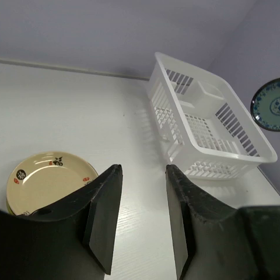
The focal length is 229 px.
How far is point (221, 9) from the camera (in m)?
0.814
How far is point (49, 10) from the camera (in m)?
0.579
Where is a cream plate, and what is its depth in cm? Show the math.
Location: (51, 177)
Opposite edges: (6, 197), (82, 159)
Size in the image = sqrt((82 - 6)**2 + (197 - 159)**2) = 85 px
Actual size ~ 14.1 cm
Depth = focal length * actual size / size in the image = 229 * 14.1 / 85 = 38.0 cm
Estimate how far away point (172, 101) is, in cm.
59.3
